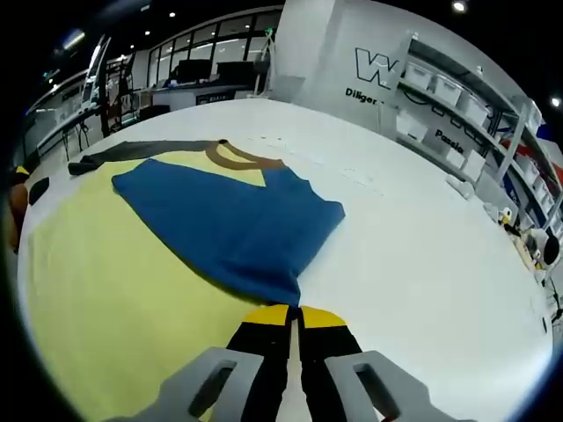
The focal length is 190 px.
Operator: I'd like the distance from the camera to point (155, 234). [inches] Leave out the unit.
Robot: 5.6
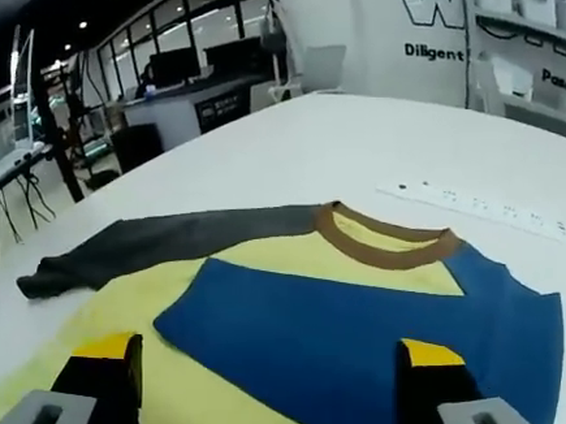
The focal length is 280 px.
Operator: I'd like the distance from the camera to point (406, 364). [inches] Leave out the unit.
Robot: 3.3
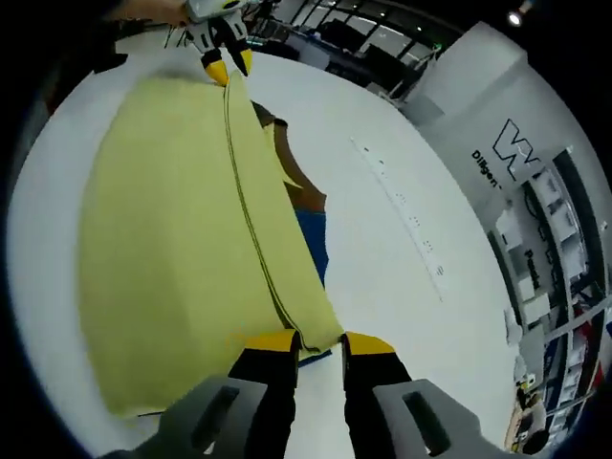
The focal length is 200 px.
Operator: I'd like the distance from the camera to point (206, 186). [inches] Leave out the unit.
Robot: 5.3
